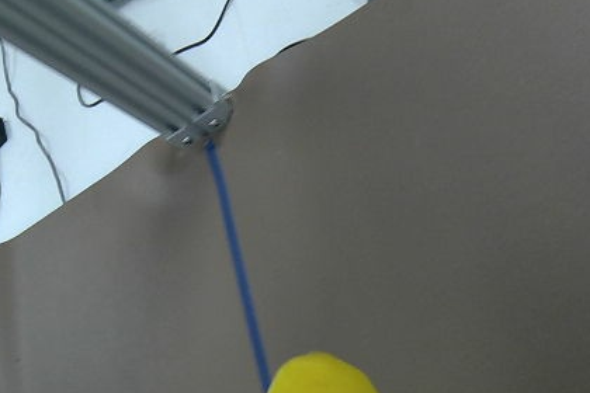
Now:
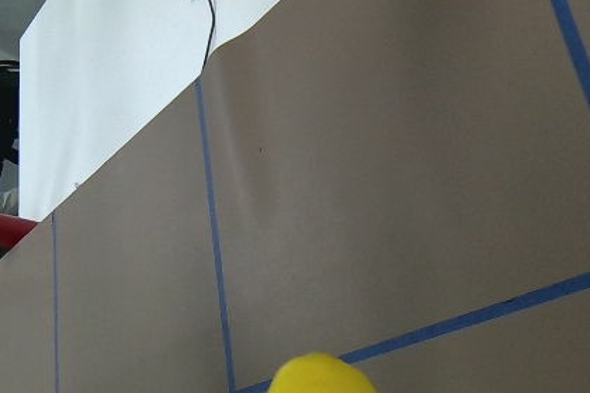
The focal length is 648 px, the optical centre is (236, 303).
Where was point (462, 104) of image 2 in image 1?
[177, 367]
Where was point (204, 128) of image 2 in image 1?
out of view
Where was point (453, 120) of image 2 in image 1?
[170, 379]
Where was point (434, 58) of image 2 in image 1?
[158, 317]
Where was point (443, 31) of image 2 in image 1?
[165, 295]
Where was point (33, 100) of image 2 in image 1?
out of view
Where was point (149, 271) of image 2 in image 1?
out of view
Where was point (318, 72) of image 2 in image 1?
[69, 300]
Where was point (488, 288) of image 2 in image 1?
out of view
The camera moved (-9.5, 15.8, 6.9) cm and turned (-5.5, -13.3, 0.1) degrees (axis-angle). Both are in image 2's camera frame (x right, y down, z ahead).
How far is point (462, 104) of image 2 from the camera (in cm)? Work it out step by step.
In image 1: (177, 367)
Lens distortion: small
Corrected for the turn = (177, 367) rotated by (5.5, 13.3, -0.1) degrees = (328, 304)
Parallax in y = 304 - 104 = 200 px
Pixels from centre = 304 - 303 = 1 px
Depth = (focal length × move down - pixels from centre × move ahead) / parallax = (648 × 15.8 - 1 × 6.9) / 200 = (10238.4 - 6.9) / 200 = 10231.5 / 200 = 51.2 cm
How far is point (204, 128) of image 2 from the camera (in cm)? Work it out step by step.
In image 1: out of view, so can't triangulate
Depth by eye ≈ 77.3 cm
